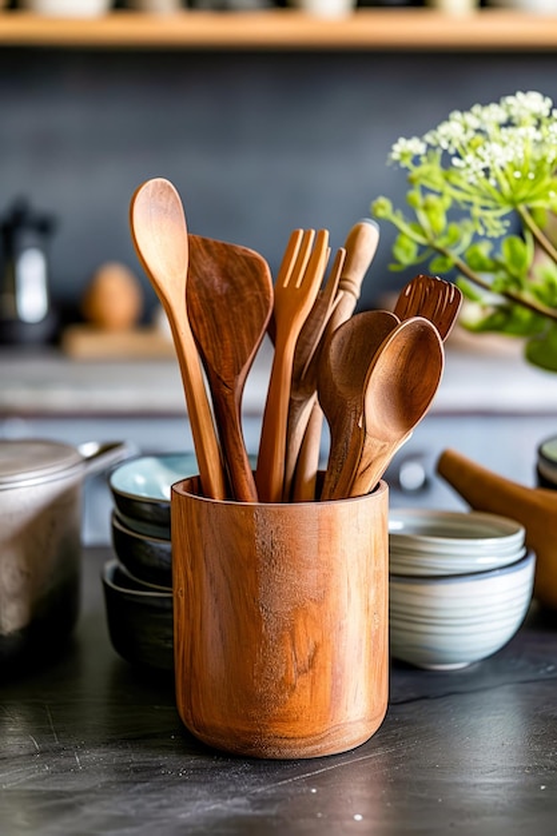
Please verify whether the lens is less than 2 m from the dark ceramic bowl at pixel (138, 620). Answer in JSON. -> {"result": true}
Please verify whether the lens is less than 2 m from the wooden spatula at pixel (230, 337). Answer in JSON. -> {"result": true}
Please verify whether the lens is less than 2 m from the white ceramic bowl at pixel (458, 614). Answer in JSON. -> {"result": true}
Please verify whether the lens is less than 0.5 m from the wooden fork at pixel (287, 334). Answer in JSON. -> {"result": false}
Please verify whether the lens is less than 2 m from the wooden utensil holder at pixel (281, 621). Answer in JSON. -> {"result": true}
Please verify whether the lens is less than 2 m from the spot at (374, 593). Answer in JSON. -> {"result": true}
